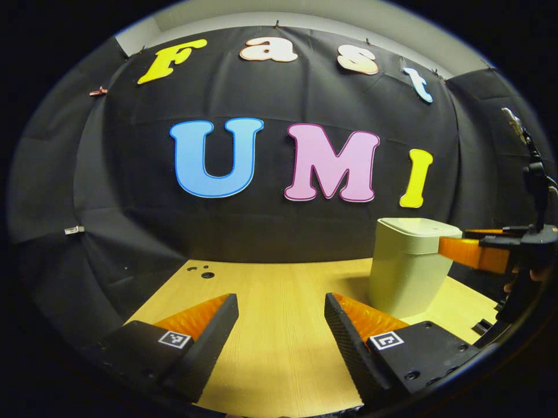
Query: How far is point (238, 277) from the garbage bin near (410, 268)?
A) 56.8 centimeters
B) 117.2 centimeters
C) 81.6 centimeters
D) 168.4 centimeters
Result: A
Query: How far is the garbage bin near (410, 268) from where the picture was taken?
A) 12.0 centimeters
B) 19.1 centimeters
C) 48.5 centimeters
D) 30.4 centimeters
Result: D
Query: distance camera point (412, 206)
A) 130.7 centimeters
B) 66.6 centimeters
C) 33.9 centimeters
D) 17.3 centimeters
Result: B
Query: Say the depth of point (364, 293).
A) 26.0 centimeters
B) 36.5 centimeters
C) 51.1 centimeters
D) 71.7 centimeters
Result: C
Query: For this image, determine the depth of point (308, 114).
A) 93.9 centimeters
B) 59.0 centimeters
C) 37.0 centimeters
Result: B
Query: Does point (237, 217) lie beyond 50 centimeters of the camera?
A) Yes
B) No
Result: A
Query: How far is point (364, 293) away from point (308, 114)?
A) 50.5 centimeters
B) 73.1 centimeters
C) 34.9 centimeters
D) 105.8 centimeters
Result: B
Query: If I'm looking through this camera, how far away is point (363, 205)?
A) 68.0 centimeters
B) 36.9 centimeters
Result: A
